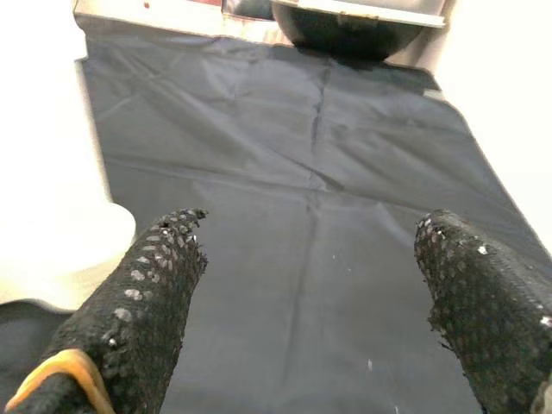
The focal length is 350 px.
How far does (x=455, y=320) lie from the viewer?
0.255ft

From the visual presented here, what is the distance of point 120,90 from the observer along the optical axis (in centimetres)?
48.8

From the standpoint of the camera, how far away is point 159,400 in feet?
0.225

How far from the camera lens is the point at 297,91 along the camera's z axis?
1.858 feet

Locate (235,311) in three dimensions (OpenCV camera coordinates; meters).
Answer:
(-0.025, 0.067, 0.214)

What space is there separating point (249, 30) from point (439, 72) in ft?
2.138

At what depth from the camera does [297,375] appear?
7.34 inches

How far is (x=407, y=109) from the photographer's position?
0.561 meters

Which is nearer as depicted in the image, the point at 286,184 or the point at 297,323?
the point at 297,323

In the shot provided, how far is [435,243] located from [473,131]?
1.617ft

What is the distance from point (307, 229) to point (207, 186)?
0.105m

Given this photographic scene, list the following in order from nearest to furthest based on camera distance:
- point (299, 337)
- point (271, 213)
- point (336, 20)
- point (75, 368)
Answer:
point (75, 368)
point (299, 337)
point (271, 213)
point (336, 20)

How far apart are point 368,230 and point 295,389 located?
15.5 centimetres

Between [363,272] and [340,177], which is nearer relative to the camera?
[363,272]

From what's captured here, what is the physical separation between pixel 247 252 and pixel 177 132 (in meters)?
0.215

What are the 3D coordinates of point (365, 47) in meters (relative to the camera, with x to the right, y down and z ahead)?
(0.207, -0.360, 0.803)

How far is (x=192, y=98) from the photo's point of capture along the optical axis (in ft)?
1.620

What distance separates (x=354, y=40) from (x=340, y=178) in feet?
1.796

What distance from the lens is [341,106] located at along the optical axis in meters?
0.534

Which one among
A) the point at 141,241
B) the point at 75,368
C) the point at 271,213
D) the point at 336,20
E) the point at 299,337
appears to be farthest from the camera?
the point at 336,20

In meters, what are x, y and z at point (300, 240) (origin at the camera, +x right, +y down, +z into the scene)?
(0.020, 0.030, 0.279)

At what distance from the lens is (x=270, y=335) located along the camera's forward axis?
20.4cm

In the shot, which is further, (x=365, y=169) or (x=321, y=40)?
(x=321, y=40)
